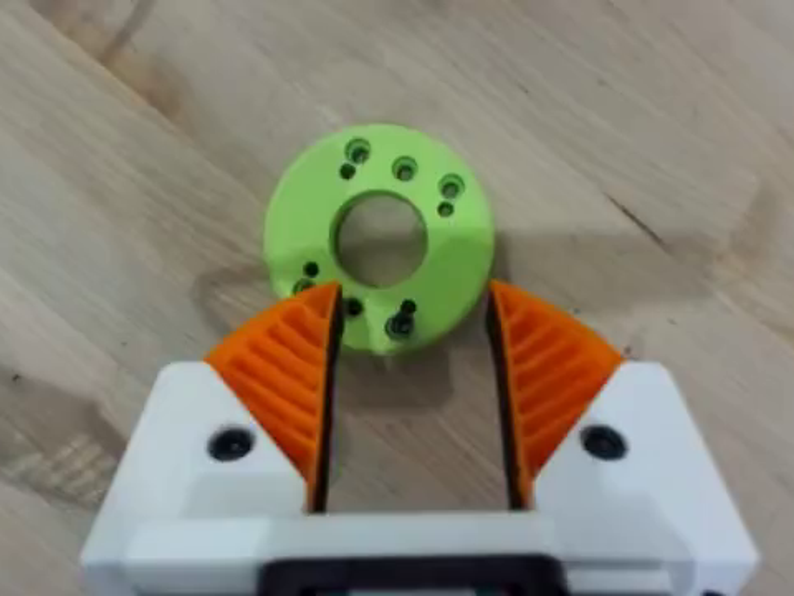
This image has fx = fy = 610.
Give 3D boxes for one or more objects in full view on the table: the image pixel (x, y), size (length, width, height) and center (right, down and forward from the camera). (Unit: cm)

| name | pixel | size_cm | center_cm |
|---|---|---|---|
| lime green ring | [306, 207] | [8.7, 8.1, 2.1] | [-0.6, -2.4, 24.1] |

